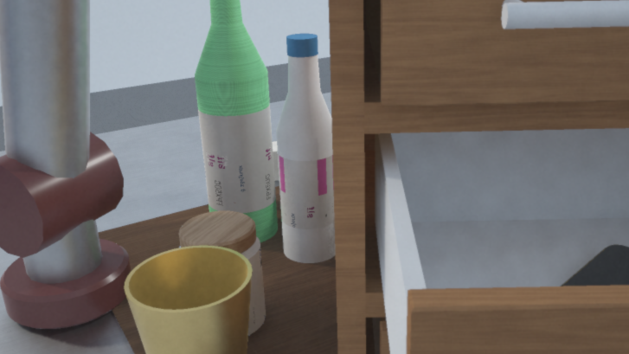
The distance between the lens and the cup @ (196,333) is 0.436 m.
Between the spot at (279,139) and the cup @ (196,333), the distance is 0.254 m.
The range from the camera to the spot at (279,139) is 0.642 m.
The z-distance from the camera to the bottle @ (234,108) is 0.659 m.
